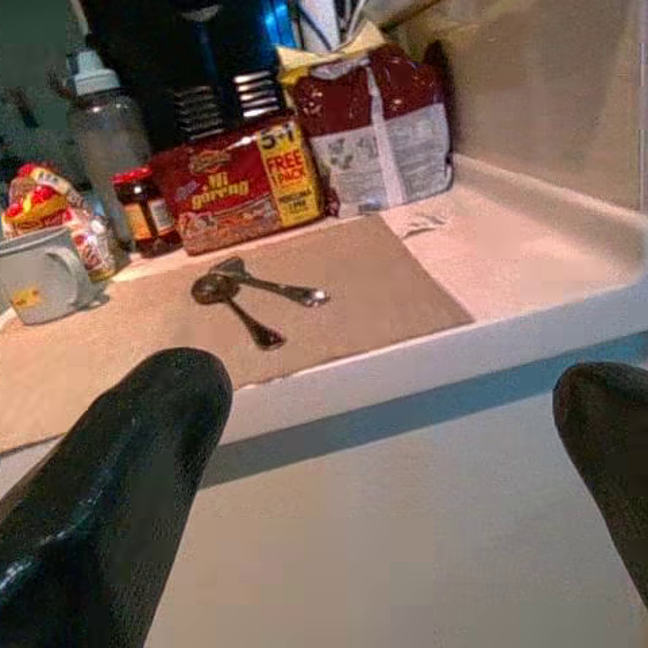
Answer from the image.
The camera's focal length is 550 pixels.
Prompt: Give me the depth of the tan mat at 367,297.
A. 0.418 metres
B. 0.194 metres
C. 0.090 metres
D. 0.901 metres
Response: A

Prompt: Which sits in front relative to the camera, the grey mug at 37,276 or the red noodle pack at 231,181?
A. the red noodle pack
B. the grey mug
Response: B

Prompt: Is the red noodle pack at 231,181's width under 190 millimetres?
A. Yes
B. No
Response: A

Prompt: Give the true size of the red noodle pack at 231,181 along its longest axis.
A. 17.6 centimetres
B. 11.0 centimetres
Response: A

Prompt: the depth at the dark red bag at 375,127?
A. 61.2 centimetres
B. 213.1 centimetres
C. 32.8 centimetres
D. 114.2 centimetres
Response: A

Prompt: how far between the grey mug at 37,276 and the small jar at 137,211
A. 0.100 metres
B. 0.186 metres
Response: B

